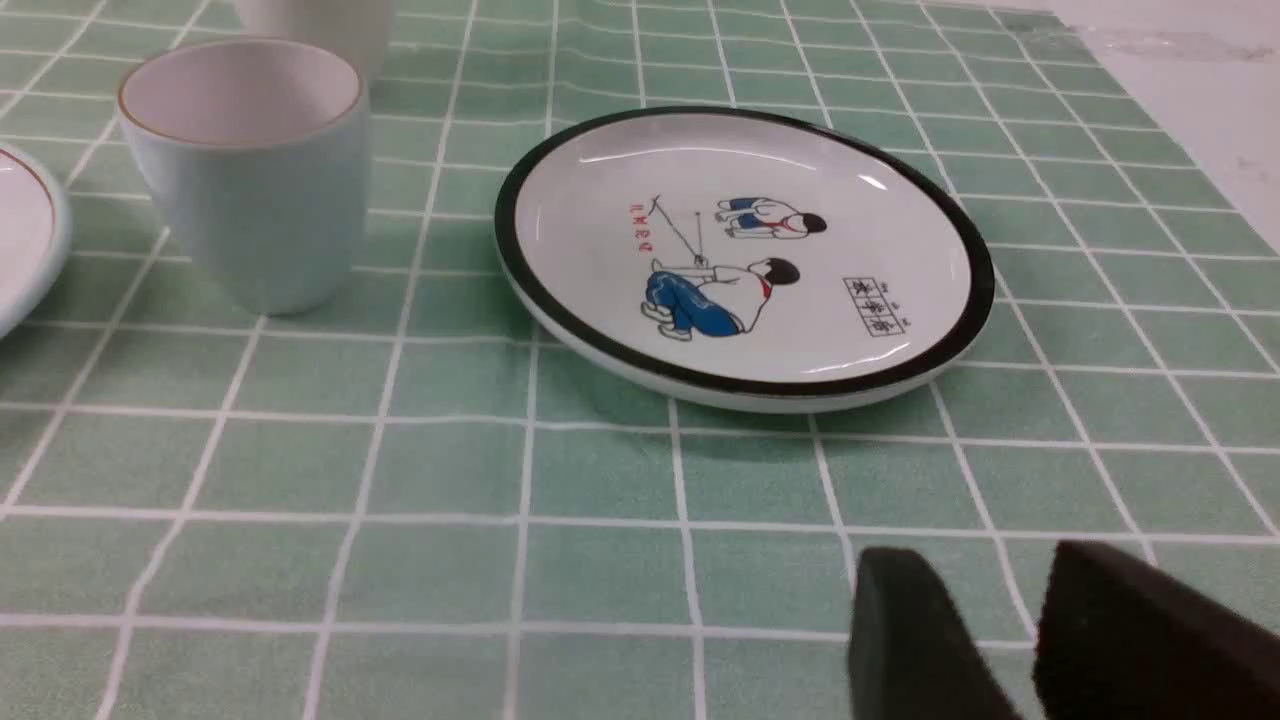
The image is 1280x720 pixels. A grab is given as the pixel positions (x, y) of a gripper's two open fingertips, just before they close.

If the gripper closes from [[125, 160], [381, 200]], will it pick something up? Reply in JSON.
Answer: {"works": true}

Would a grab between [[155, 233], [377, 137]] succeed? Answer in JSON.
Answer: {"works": true}

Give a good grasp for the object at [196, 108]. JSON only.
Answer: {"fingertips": [[112, 187], [399, 153]]}

